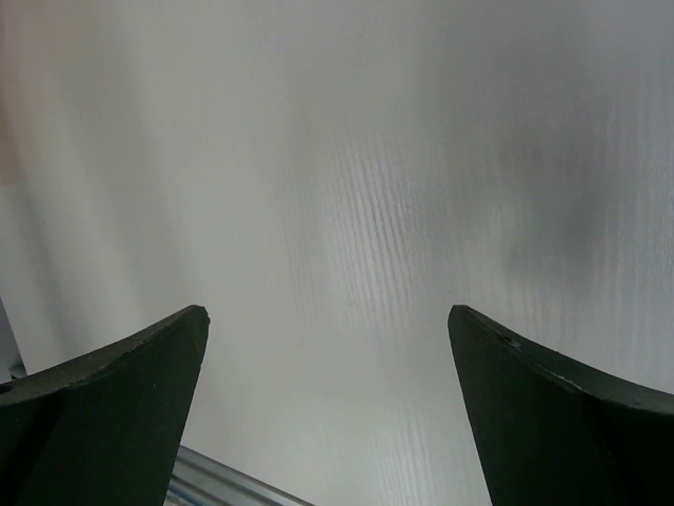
### So how far is the point at (x=83, y=311) from the point at (x=283, y=217), in centimetres? Tell me briefly.
roughly 33.1 centimetres

### how far away is the point at (x=152, y=478) from the camera in this shot
Give it in centimetres. Tell me briefly.
10.6 centimetres.

### Could you estimate how far the point at (x=312, y=73) is from the camera, in centimetres? Tell me briefly.
Estimated at 21.3 centimetres.

### Please verify whether the lens is less than 60 centimetres from the point at (x=245, y=189). (Y/N)
Y

### Say the depth of the point at (x=249, y=191). Give it in centimetres. Answer in a sentence.
It's roughly 26.1 centimetres from the lens.

